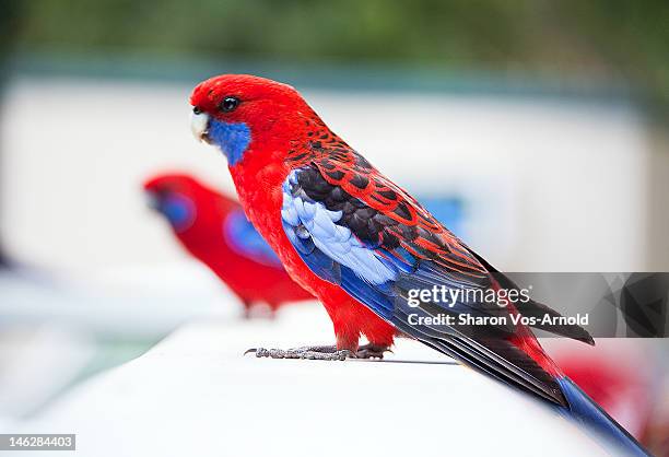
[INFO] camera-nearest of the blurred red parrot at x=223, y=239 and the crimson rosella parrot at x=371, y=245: the crimson rosella parrot
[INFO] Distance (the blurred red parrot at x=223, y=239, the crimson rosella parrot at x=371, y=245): 315mm
